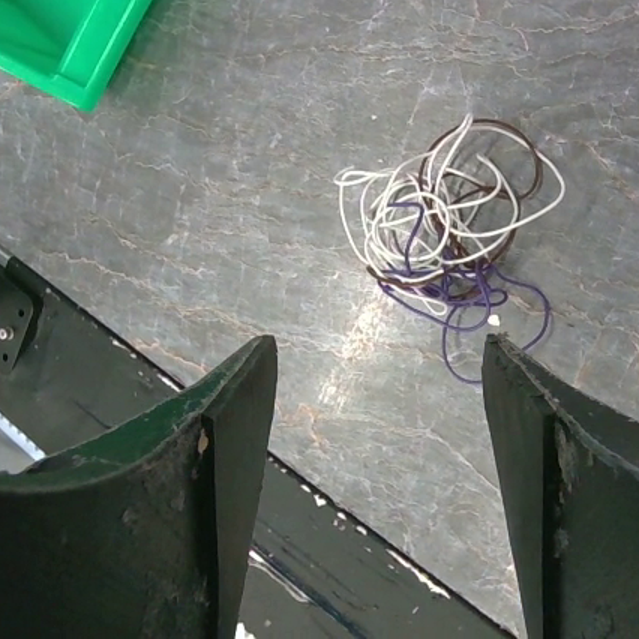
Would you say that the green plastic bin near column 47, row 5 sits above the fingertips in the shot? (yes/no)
Yes.
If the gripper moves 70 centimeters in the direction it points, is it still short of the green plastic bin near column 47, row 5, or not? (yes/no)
No.
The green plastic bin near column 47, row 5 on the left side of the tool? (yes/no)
Yes.
